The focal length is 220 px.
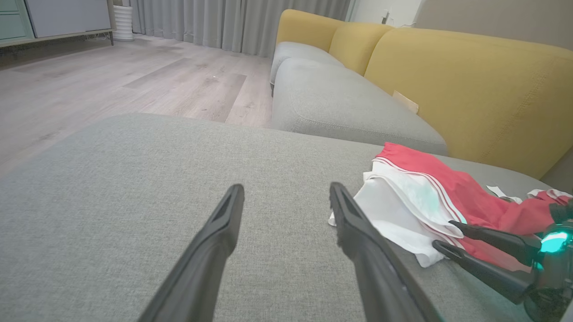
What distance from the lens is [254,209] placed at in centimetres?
23.9

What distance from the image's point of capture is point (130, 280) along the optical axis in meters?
0.160

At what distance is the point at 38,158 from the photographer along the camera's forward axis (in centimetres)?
26.8

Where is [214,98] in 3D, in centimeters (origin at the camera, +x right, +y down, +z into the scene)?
(-50.7, -43.9, 156.6)

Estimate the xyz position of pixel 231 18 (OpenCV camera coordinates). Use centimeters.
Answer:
(-78.2, -203.8, 320.2)

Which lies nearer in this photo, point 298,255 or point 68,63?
point 298,255

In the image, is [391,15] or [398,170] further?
[391,15]

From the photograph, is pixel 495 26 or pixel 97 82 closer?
pixel 495 26

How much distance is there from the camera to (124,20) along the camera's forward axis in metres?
2.514

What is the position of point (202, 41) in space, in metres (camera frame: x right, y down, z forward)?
(-1.249, -1.789, 3.334)

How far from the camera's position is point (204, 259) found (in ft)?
0.216

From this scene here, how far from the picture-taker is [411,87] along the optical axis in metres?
1.045

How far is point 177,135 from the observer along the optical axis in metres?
0.350

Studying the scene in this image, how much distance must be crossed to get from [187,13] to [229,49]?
721 mm

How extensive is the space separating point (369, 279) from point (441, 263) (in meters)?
0.223

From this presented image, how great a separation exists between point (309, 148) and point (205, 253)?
13.23 inches

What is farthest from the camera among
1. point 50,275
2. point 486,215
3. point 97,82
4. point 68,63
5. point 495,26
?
point 68,63

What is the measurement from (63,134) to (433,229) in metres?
1.296

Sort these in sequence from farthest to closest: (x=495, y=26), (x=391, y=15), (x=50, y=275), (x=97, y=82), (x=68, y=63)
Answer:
1. (x=391, y=15)
2. (x=68, y=63)
3. (x=97, y=82)
4. (x=495, y=26)
5. (x=50, y=275)

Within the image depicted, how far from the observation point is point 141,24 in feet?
10.437

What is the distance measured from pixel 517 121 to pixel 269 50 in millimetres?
3397

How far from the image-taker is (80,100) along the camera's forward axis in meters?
1.170

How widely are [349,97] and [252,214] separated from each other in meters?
0.696
